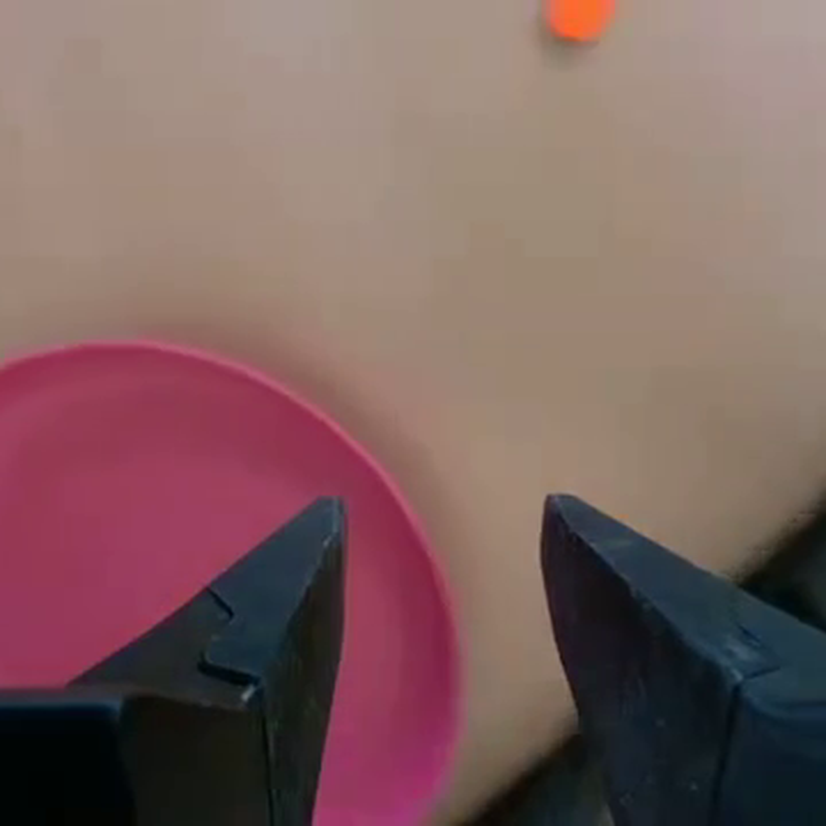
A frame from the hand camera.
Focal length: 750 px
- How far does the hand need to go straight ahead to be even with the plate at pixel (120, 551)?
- about 19.1 cm
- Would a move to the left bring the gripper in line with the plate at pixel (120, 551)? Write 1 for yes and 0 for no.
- 1
